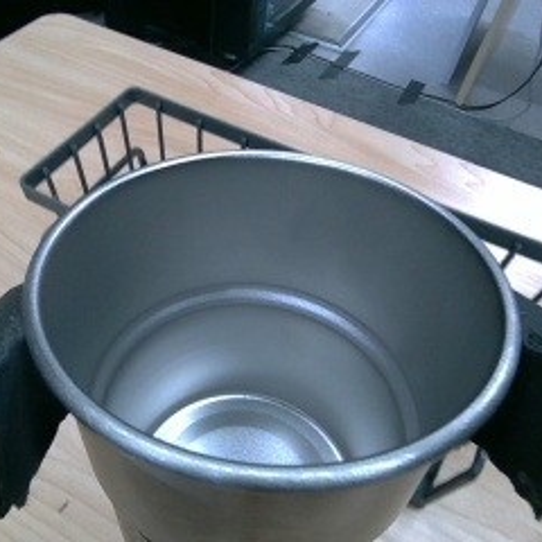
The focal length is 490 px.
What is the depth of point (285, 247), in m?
0.11
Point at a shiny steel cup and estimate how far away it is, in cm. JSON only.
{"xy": [272, 310], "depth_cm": 11.6}
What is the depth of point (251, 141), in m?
0.25
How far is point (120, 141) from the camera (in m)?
0.41
